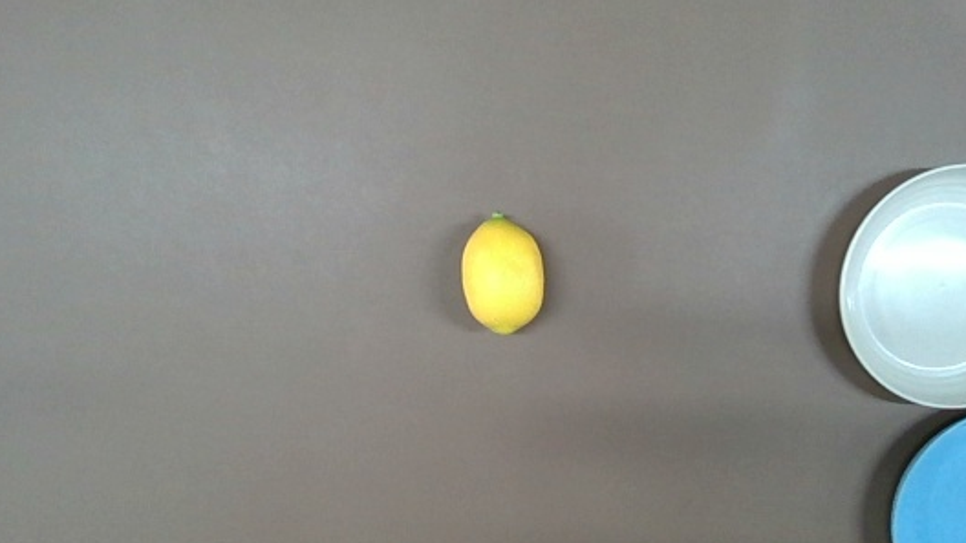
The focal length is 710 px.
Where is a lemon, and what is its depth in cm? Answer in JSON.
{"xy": [502, 255], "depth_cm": 52.4}
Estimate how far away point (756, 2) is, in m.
0.56
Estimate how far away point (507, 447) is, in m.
0.60
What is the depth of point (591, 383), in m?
0.59
